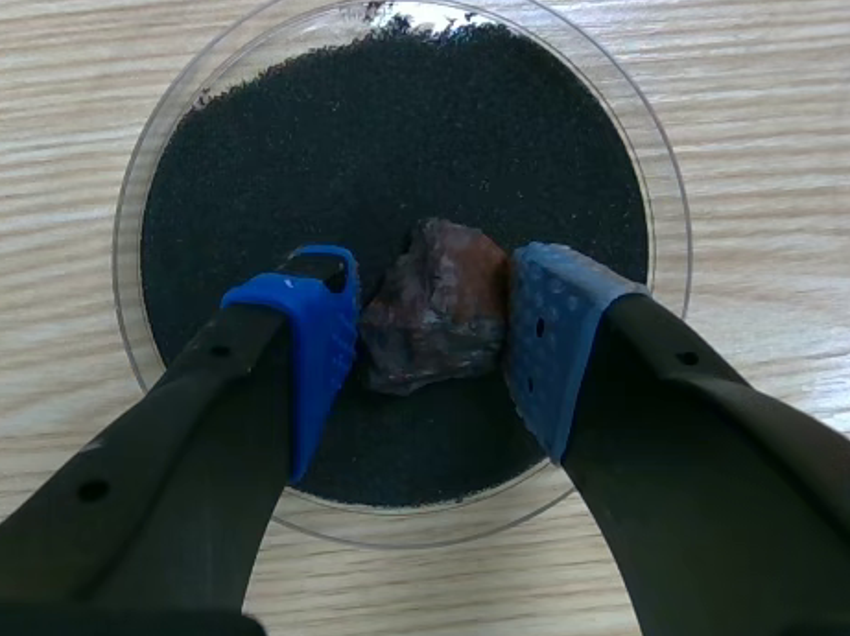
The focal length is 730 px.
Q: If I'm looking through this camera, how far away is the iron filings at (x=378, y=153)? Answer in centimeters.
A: 12.2
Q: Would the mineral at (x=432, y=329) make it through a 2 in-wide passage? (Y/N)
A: Y
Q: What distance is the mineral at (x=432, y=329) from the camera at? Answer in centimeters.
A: 13.5
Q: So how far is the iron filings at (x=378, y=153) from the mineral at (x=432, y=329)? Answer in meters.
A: 0.035
